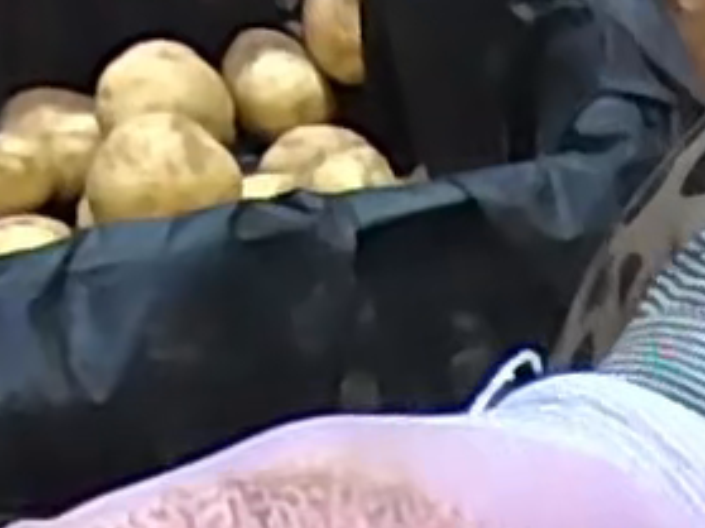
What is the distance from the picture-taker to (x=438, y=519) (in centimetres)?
21.8

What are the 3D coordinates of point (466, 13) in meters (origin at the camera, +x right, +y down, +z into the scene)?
(0.053, -0.117, 0.754)

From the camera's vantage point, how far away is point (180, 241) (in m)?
0.598

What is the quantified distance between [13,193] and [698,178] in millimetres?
644

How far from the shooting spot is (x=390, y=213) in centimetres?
62.1

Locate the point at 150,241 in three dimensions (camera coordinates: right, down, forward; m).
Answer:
(-0.072, -0.009, 0.603)

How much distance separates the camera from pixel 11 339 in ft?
1.902

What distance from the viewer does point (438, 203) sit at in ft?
2.045

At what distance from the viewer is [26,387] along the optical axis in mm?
575

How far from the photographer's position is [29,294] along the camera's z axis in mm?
589

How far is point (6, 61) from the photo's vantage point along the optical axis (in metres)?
1.048

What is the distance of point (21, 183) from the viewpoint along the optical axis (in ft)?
3.160

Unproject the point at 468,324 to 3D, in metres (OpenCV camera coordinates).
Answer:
(0.051, 0.026, 0.720)
